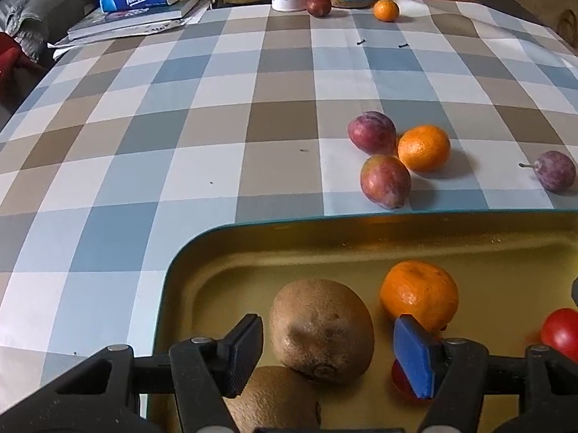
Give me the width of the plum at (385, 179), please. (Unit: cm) 3.6 centimetres
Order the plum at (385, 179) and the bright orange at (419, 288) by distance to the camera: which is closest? the bright orange
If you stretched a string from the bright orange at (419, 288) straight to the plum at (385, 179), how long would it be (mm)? 88 millimetres
